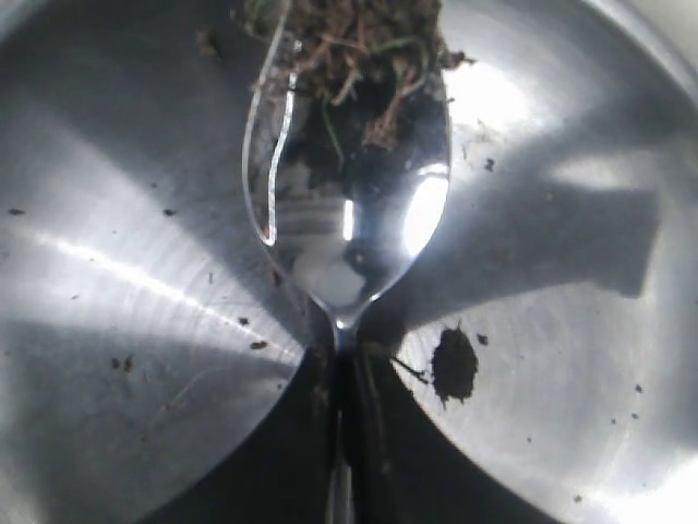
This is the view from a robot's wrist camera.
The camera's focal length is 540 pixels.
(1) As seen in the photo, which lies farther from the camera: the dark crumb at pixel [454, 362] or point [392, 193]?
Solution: dark crumb at pixel [454, 362]
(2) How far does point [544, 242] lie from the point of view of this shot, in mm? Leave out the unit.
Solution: 125
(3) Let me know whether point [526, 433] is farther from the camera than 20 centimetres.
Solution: No
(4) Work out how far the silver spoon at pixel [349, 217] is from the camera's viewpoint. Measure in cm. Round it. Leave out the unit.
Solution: 11
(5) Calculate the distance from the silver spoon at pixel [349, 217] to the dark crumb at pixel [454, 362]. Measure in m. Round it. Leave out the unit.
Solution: 0.05
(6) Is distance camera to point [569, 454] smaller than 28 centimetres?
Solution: Yes
